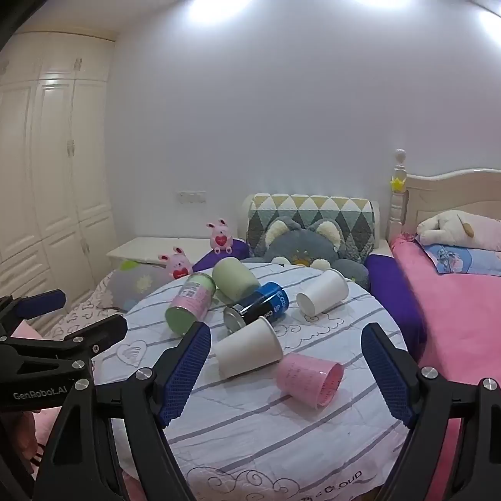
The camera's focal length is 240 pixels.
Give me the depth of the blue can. 39.2 cm
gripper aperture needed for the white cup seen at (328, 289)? 6.0 cm
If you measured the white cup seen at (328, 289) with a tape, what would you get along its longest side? 10.1 cm
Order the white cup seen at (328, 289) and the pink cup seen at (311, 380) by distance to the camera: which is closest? the pink cup
